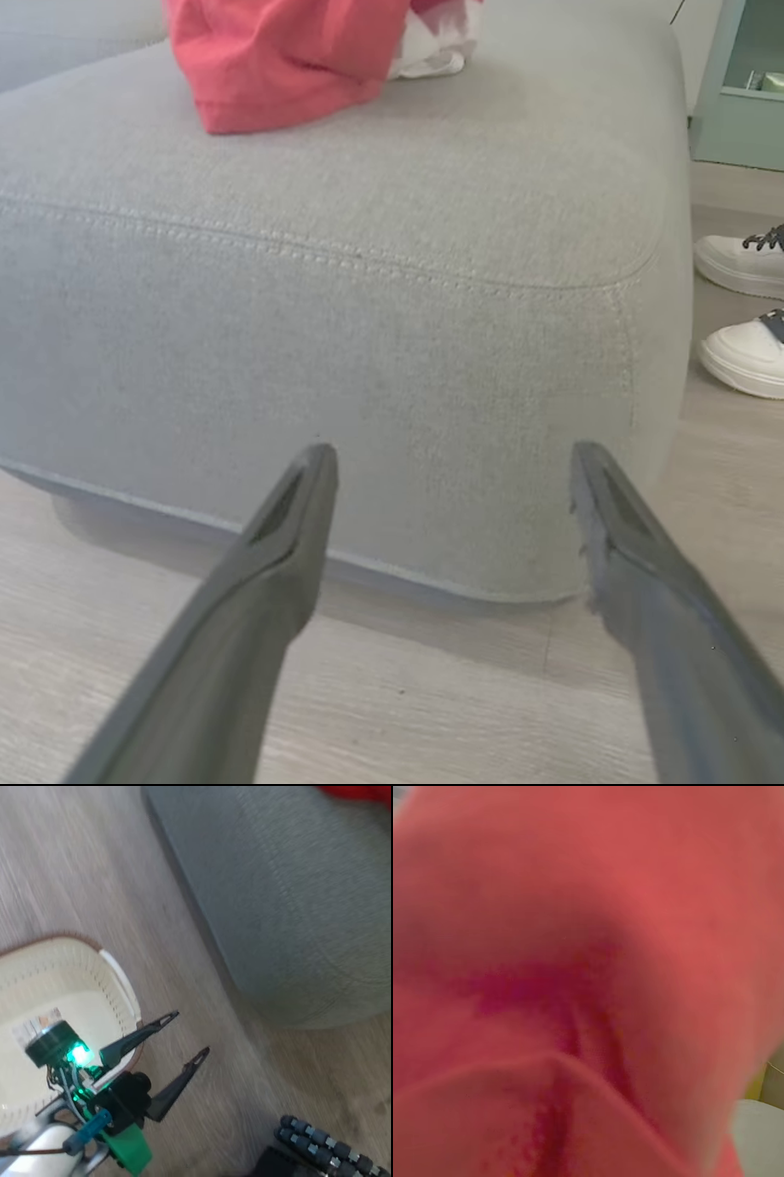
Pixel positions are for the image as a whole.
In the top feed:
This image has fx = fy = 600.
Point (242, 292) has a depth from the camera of thirty-two centimetres.
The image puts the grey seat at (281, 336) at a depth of thirty-two centimetres.
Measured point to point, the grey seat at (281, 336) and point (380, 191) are nine centimetres apart.
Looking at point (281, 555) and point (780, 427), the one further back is point (780, 427).
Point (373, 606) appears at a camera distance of fifty-two centimetres.
